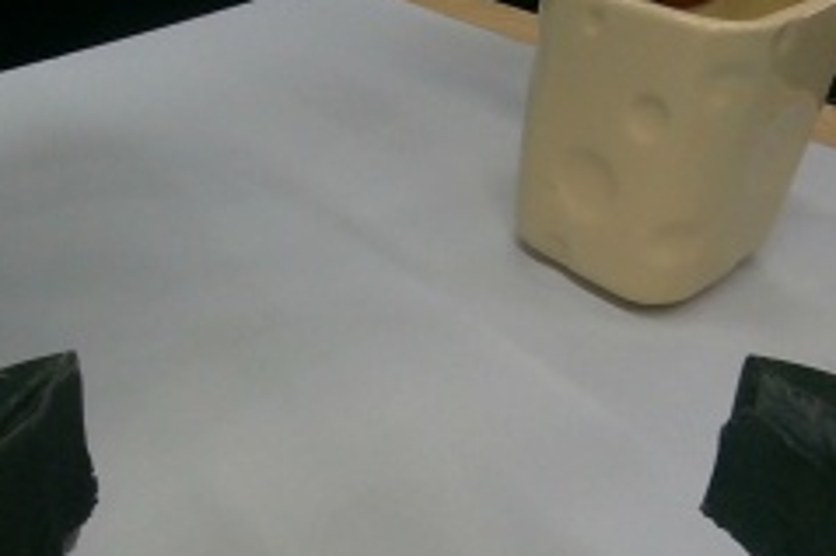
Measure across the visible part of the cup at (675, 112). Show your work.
True size ≈ 10.3 cm
Endpoints: (534, 65), (802, 155)
Size in pixels = √((802 - 534)² + (155 - 65)²) = 283 px
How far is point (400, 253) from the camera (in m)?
0.333
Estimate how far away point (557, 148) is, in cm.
28.1
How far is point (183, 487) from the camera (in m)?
0.242
